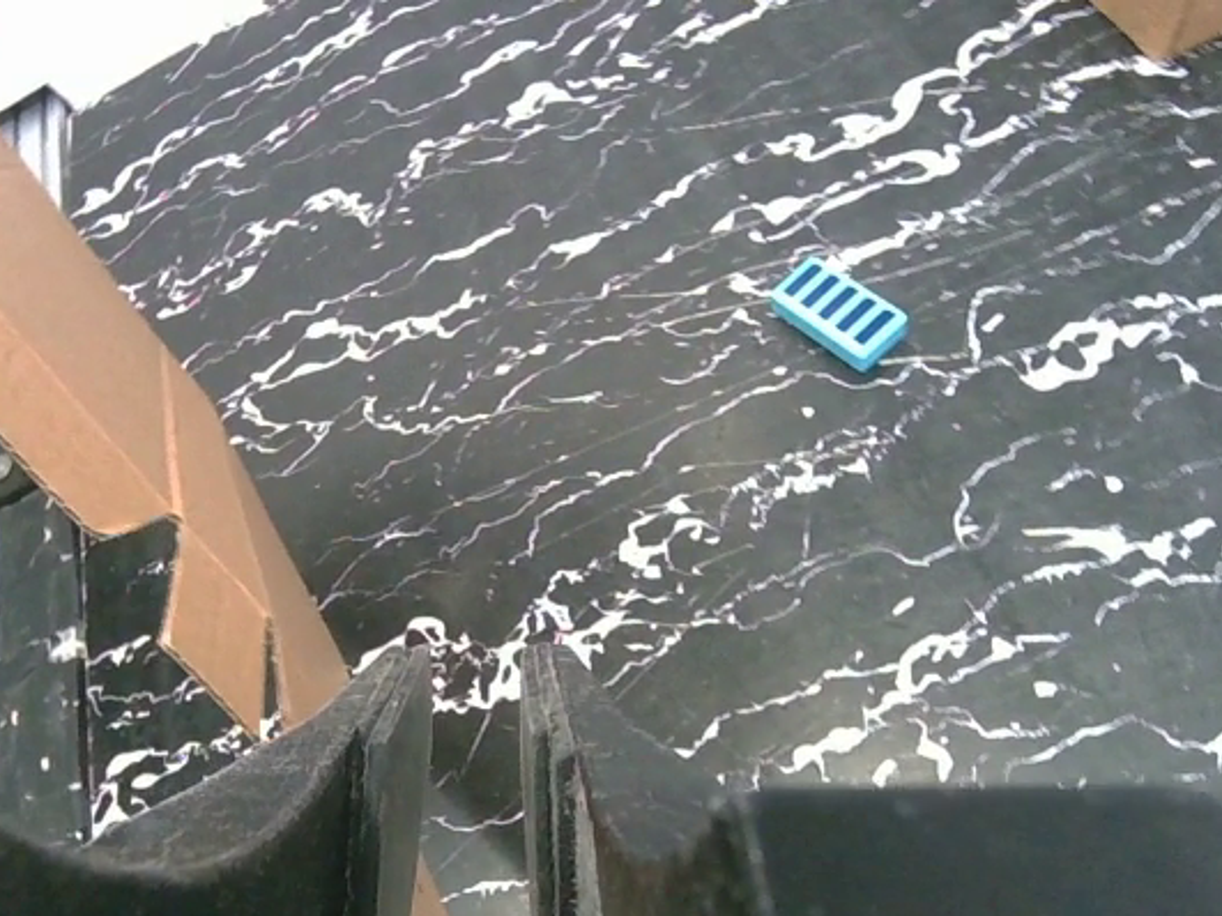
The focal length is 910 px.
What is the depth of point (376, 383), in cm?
51.7
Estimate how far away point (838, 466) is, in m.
0.40
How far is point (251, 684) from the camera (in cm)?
18.1
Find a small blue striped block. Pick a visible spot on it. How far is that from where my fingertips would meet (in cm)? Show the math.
Where the fingertips would meet: pixel (470, 663), depth ≈ 14.9 cm
Small blue striped block: pixel (818, 300), depth ≈ 42.3 cm
Forward = object depth − fingertip depth = 42.3 − 14.9 = 27.4 cm
Right of the fingertips ≈ 14.8 cm
Down from the fingertips ≈ -13.9 cm
Distance = √(forward² + right² + down²) = √(27.4² + 14.8² + (-13.9)²) = 34.1 cm
